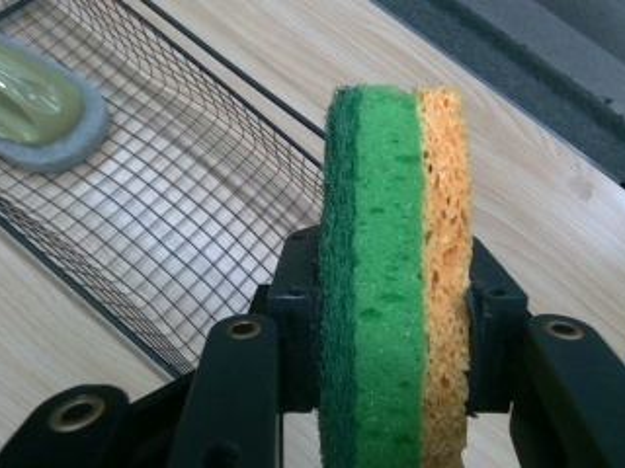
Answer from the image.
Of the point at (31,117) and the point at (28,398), the point at (31,117) is higher.
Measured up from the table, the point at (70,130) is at 2.3 centimetres.
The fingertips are 20.3 centimetres off the table.
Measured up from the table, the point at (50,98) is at 3.7 centimetres.
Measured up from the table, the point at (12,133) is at 2.7 centimetres.
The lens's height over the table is 30.8 centimetres.
